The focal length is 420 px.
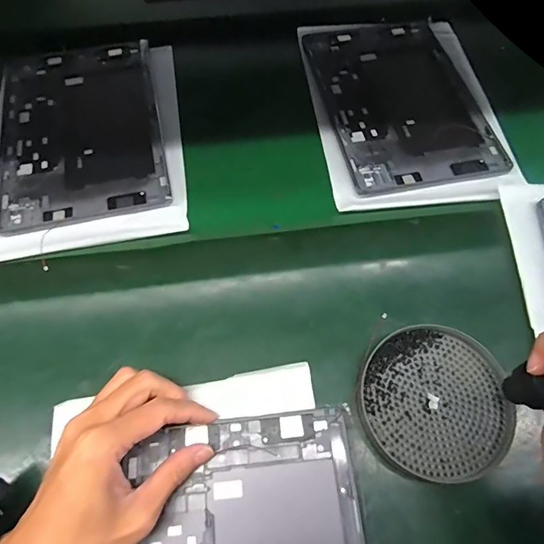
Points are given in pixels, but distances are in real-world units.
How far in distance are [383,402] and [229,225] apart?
208mm

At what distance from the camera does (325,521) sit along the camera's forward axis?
11.41 inches

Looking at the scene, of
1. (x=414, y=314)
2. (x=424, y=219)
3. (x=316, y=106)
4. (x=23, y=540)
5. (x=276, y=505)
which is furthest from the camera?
(x=316, y=106)

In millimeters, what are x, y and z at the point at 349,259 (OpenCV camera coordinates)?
(71, -11, 379)

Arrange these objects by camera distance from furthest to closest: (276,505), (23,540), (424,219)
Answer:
(424,219) > (276,505) > (23,540)

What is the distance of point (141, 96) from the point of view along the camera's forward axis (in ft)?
1.554

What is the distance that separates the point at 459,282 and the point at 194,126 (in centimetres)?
32.2

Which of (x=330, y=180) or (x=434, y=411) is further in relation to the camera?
(x=330, y=180)

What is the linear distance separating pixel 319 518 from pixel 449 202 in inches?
11.85

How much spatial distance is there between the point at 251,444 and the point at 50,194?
0.308m

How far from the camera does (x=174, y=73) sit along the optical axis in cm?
50.3

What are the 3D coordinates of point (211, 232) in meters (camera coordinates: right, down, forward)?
(-0.057, -0.037, 0.392)

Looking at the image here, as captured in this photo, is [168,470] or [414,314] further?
[414,314]

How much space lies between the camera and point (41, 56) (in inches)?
20.32

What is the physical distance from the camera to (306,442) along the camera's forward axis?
1.024 ft

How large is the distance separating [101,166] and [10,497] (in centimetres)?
30.3

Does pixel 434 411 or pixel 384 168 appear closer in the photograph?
pixel 434 411

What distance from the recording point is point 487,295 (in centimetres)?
36.2

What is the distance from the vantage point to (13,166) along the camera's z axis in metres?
0.433

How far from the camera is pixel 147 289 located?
36.4cm

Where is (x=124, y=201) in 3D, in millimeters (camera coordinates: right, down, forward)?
(-145, -69, 408)

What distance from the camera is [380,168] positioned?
429 mm

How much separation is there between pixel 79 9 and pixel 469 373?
2.461 ft
